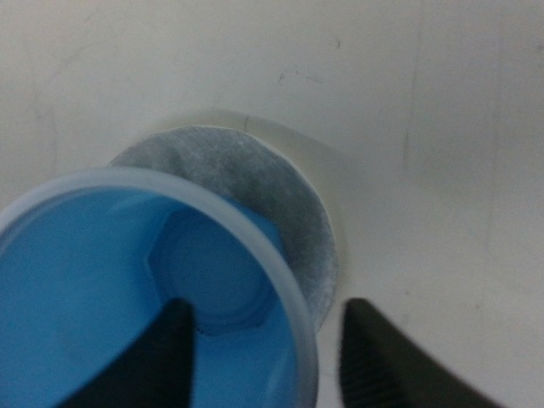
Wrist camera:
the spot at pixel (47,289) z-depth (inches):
6.1
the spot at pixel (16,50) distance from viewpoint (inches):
6.5
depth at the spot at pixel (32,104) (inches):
6.5
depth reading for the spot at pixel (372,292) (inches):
6.3
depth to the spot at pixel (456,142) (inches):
6.1
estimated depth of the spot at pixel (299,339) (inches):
6.2
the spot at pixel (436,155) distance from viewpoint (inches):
6.1
